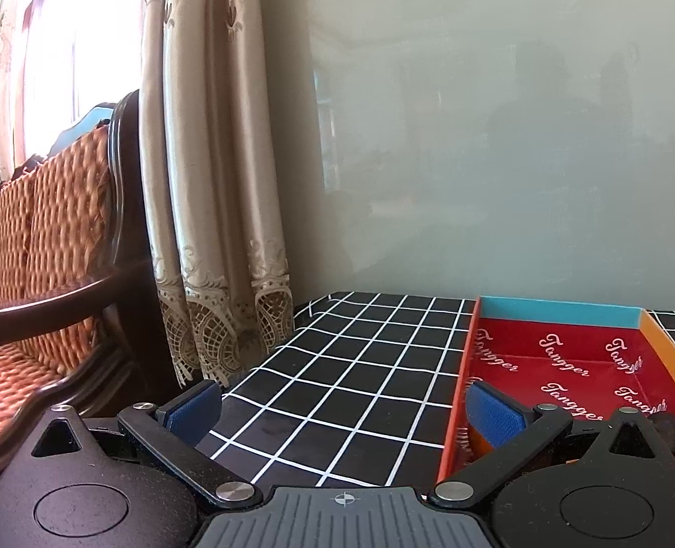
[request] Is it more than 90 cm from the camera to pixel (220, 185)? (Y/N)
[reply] N.
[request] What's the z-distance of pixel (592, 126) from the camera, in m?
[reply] 0.384 m.
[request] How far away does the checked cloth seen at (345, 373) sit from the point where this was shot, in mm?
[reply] 328 mm.
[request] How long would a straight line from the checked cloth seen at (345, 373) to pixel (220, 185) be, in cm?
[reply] 34.3 cm.
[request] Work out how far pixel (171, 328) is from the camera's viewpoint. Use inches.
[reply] 20.9 in.
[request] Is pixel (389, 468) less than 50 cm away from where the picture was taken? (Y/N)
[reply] Y.
